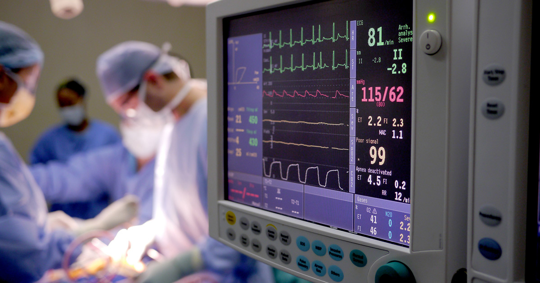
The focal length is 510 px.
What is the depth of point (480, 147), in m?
0.75
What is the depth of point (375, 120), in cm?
82.8
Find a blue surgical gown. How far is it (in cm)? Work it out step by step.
Pixel: (98, 177)
Edge pixels: (32, 174), (153, 180)
Apparent size = √((153 - 32)² + (180 - 174)²) = 121 px
True size ≈ 40.1 cm
Distance from the camera = focal length × true size / apparent size = 510 × 40.1 / 121 = 169.0 cm
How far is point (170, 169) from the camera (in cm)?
170.8
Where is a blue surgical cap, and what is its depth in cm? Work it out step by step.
Pixel: (124, 66)
Edge pixels: (101, 85), (153, 44)
Apparent size = √((153 - 101)² + (85 - 44)²) = 66 px
True size ≈ 21.9 cm
Distance from the camera = focal length × true size / apparent size = 510 × 21.9 / 66 = 169.2 cm
